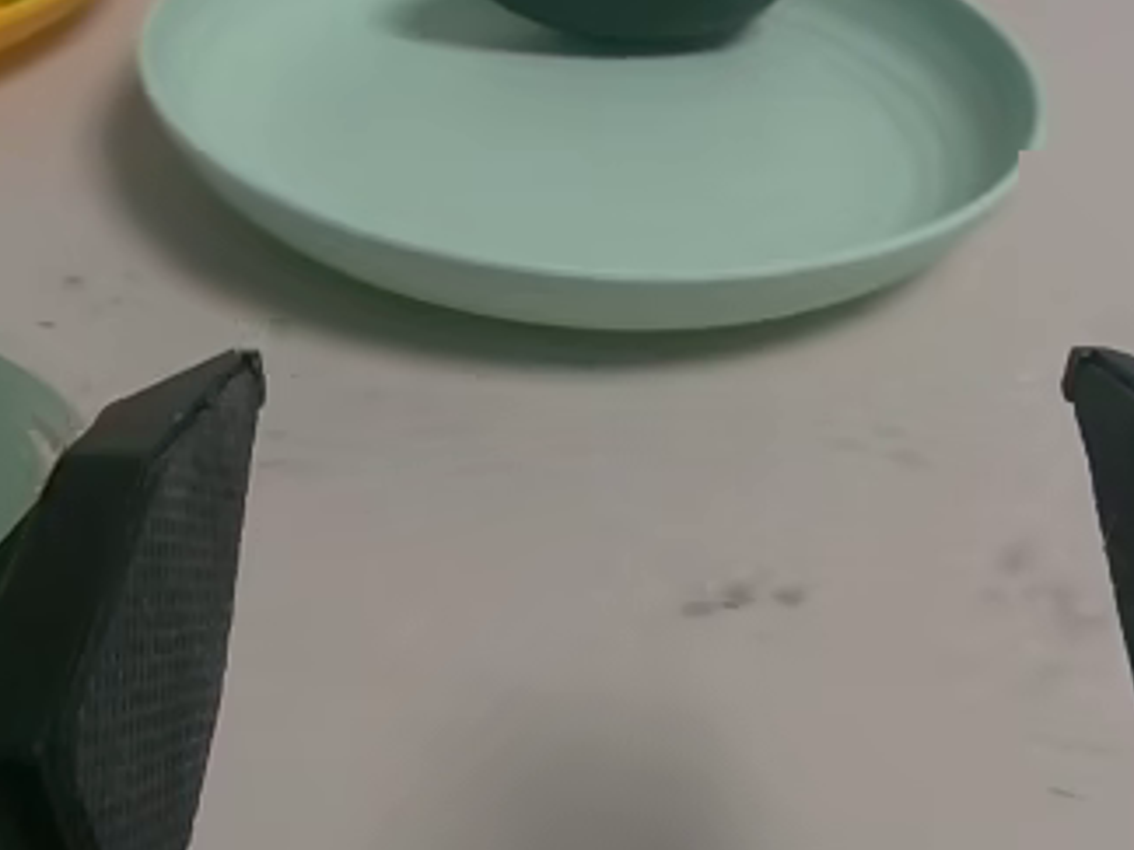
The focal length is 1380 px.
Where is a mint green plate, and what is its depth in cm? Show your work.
Pixel: (474, 162)
Edge pixels: (140, 65), (1016, 170)
Apparent span = sqrt((1016 - 140)**2 + (170 - 65)**2) = 882 px
True span ~ 16.7 cm
Depth = focal length * true span / apparent span = 1380 * 16.7 / 882 = 26.1 cm
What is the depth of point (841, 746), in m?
0.176
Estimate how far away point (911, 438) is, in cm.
22.4
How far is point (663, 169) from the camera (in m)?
0.279
